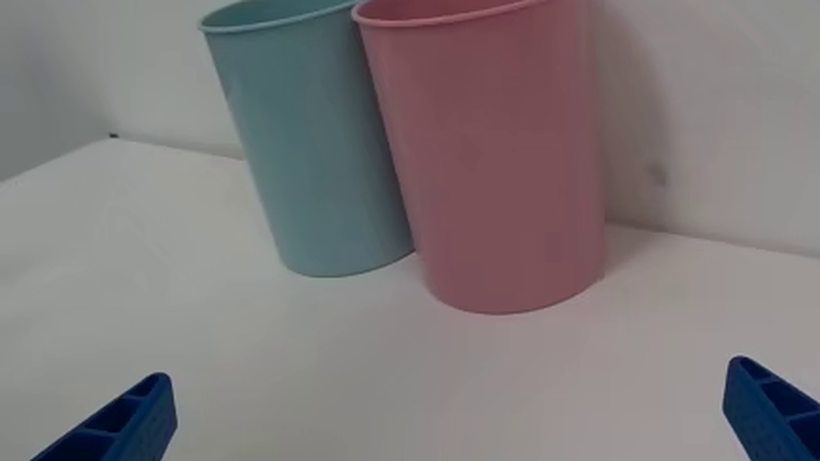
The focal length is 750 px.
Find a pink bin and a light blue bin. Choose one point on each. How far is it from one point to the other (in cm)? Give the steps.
Pink bin: pixel (490, 110), depth ≈ 47.9 cm
Light blue bin: pixel (301, 93), depth ≈ 55.9 cm
Offset in the image plane ≈ 13.8 cm
Depth offset = 55.9 − 47.9 = 8.0 cm
Distance = √(offset in the image plane² + depth offset²) = √(13.8² + 8.0²) = 16.0 cm
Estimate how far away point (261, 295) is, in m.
0.63
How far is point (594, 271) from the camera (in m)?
0.56
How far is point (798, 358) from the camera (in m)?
0.45
